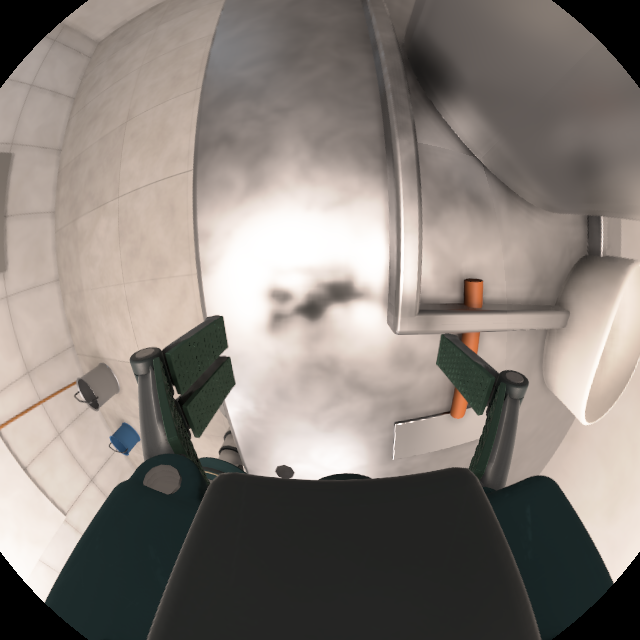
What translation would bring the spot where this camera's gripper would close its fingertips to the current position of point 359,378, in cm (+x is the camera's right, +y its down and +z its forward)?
(3.5, 4.4, 9.4)

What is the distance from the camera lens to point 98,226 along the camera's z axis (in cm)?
108.3

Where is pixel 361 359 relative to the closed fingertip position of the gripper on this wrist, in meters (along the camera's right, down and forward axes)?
(0.036, 0.020, 0.086)

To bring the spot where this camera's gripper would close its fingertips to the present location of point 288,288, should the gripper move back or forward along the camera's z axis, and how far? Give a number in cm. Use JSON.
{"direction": "forward", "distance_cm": 6.5}

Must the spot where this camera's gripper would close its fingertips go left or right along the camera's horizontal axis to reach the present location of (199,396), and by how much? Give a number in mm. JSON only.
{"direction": "left", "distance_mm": 86}

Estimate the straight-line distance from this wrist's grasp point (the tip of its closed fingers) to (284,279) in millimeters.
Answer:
101

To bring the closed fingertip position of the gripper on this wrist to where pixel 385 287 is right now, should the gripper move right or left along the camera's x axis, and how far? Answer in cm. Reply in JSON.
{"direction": "right", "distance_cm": 5.6}

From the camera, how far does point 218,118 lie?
0.180 meters

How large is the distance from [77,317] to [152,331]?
104.1 cm

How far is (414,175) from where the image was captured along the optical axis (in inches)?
6.56

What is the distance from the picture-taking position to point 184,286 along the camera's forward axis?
120.1 centimetres

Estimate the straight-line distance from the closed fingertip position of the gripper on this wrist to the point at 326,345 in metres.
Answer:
0.082

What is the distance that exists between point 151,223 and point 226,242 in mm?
1343

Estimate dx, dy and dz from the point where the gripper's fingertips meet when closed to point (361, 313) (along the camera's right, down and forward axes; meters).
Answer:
(0.032, -0.031, 0.069)

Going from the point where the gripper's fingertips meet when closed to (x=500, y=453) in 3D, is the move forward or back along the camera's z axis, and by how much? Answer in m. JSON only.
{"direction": "back", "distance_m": 0.112}

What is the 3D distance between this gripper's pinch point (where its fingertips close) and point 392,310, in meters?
0.077

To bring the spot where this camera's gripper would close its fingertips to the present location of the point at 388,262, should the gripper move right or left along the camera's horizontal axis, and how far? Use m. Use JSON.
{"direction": "right", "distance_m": 0.058}

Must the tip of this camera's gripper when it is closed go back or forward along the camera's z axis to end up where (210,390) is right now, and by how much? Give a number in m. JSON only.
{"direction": "back", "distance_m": 0.030}

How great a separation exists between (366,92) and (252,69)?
137 mm

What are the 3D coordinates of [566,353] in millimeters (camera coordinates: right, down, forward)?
(332, 45, 194)
